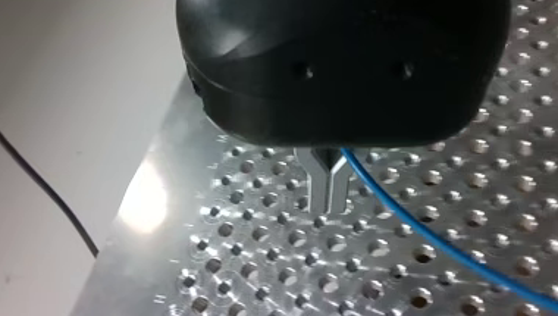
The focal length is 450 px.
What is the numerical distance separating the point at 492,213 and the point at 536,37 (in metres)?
0.11

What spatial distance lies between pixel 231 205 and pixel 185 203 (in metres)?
0.03

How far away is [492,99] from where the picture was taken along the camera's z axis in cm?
23.1

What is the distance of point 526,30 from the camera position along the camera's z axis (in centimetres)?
25.2

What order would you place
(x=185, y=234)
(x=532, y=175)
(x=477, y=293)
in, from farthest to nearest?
(x=185, y=234), (x=532, y=175), (x=477, y=293)

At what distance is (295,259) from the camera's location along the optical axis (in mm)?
213

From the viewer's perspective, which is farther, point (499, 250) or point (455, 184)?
point (455, 184)

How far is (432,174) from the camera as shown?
8.56 inches

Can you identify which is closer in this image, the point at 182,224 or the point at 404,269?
the point at 404,269

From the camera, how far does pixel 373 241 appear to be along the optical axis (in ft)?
0.68

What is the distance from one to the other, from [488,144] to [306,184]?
0.09m

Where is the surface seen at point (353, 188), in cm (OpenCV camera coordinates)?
(3.8, 1.6, 22.5)

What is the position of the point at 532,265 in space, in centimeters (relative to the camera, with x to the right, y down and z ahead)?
(10.4, 4.4, 18.0)

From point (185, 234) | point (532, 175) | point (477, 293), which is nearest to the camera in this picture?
point (477, 293)

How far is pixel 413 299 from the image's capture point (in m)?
0.19

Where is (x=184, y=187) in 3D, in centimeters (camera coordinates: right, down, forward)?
(-5.5, 1.7, 26.0)

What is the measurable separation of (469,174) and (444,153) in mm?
17

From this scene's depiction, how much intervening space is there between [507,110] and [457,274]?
0.09 meters

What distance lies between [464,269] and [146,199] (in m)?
0.18

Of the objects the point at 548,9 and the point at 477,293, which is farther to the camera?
the point at 548,9

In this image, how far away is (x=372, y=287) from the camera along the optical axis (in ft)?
0.64

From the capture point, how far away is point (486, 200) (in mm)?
201

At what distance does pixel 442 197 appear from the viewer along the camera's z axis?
0.21 m
